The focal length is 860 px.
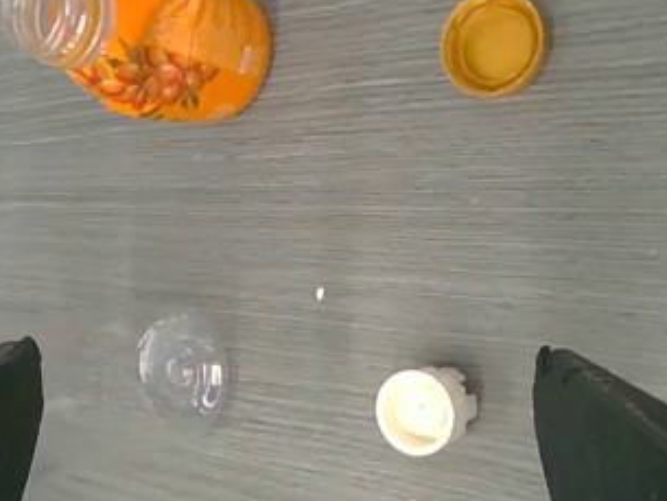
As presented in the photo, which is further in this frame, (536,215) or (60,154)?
(60,154)

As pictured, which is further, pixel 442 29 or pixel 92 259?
pixel 92 259

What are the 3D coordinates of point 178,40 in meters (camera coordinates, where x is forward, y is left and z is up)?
(0.345, 0.063, 0.085)

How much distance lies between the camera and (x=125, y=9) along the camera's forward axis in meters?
0.323

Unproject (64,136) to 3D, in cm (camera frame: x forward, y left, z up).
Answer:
(46.7, 14.9, 6.3)

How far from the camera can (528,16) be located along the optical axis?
1.064ft

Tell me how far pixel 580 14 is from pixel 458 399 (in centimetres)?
15.0

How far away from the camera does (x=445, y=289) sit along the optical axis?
0.349 meters

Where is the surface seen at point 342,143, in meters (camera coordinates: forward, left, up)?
(0.374, -0.003, 0.046)

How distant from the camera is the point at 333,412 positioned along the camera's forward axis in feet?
1.239

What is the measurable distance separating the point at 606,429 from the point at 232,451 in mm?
314

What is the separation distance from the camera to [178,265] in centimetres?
42.4

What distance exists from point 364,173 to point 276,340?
0.286 ft

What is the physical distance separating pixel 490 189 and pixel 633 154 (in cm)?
5.5

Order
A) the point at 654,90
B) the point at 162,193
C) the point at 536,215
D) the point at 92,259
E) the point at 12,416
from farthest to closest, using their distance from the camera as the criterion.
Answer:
the point at 92,259 > the point at 162,193 > the point at 536,215 > the point at 654,90 > the point at 12,416

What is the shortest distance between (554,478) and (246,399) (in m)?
0.280

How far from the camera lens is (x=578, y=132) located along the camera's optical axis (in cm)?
32.1

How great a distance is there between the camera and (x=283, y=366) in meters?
0.392

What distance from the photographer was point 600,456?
0.116 meters

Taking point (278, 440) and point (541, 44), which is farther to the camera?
point (278, 440)

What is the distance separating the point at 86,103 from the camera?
1.502ft

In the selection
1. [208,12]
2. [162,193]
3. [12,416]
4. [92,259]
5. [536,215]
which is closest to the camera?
[12,416]

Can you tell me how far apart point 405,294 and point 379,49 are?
0.104 m
